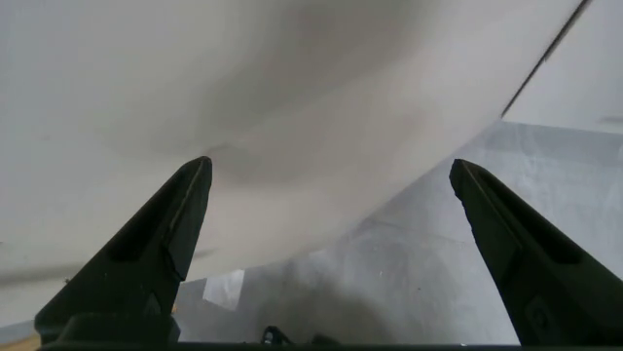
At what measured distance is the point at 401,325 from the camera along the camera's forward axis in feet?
2.22

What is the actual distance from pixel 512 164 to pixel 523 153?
3.0cm

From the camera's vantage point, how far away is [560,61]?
30.8 cm

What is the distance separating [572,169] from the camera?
615 millimetres

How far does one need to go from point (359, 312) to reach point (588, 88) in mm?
573

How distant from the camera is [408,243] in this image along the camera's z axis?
699 millimetres

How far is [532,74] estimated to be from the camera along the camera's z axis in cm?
34.1

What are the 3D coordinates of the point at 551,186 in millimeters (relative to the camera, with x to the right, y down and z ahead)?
(474, 17, 623)

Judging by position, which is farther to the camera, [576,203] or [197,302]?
[197,302]

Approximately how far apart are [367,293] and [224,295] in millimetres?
380

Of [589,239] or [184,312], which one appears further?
[184,312]

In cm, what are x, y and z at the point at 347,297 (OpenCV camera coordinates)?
(8.4, 27.3, 72.6)

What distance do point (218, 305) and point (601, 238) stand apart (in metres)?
0.85

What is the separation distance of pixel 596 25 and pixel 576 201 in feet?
1.57

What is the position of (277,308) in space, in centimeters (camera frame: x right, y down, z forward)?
(-7.8, 31.9, 78.2)

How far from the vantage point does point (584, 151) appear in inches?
24.20

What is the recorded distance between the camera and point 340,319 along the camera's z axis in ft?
2.37

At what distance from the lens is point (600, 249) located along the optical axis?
1.923ft

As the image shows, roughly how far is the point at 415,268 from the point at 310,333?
0.29m

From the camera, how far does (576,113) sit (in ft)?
1.31

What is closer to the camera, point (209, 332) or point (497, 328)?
point (497, 328)
